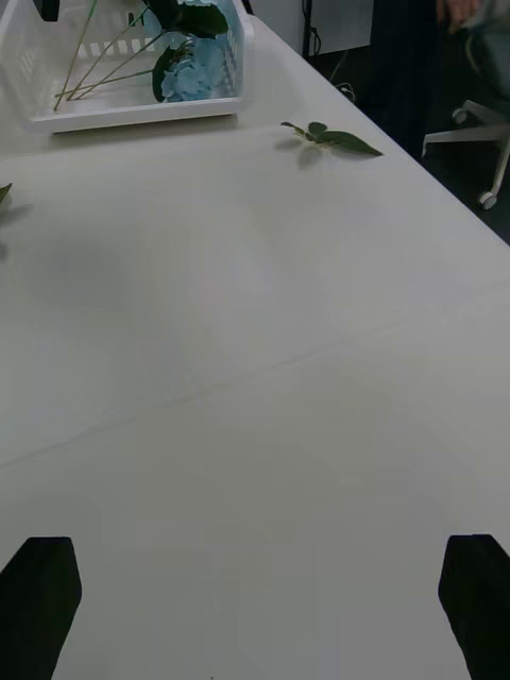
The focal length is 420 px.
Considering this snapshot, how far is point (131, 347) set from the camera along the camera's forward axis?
0.430 meters

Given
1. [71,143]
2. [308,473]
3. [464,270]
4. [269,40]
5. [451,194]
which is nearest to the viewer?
[308,473]

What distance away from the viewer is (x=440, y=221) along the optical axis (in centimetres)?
53.4

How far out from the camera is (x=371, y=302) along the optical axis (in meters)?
0.460

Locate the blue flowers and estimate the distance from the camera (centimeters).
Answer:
[197,68], 65.0 centimeters

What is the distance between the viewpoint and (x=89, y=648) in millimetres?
289

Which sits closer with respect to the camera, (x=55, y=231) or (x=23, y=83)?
(x=55, y=231)

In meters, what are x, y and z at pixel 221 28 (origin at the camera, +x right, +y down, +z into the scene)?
(-0.044, -0.490, 0.646)

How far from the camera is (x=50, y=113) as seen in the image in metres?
0.682

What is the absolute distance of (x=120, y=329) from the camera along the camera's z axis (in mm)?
443

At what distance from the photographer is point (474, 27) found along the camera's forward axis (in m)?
1.528

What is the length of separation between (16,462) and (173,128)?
21.59 inches

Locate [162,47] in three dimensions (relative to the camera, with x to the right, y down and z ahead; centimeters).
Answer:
(-16.5, -55.4, 77.7)

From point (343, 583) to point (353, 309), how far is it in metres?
0.263

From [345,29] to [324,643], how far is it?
2.880m

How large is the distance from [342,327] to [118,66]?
2.272ft

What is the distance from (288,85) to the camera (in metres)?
0.742

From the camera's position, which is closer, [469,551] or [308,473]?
[469,551]
